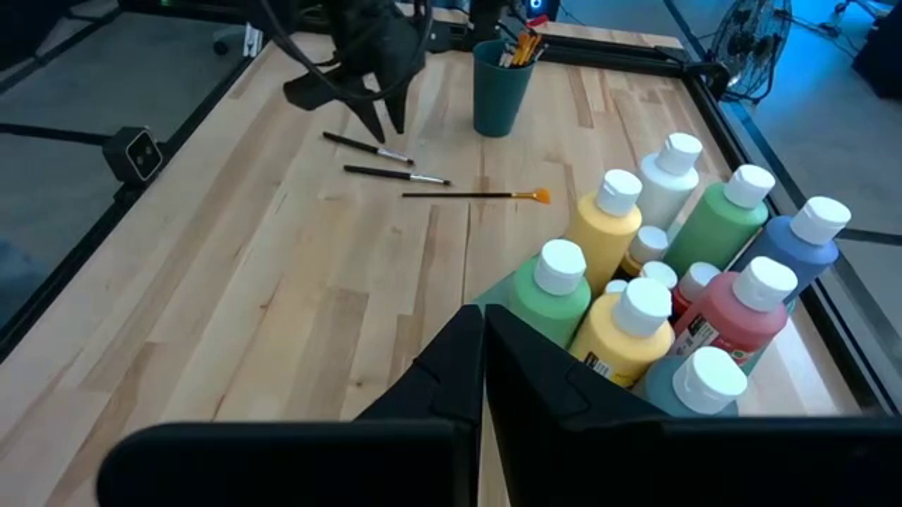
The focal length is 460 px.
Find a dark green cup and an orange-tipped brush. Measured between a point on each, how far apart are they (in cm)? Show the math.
Dark green cup: at (499, 83), depth ≈ 56.2 cm
Orange-tipped brush: at (540, 195), depth ≈ 55.8 cm
Gap in the image plane ≈ 14.6 cm
Depth gap = 56.2 - 55.8 = 0.4 cm
Total distance = sqrt(gap in the image plane^2 + depth gap^2) = sqrt(14.6^2 + 0.4^2) = 14.6 cm
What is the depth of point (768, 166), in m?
2.058
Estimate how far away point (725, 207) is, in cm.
35.3
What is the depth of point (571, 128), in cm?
66.5
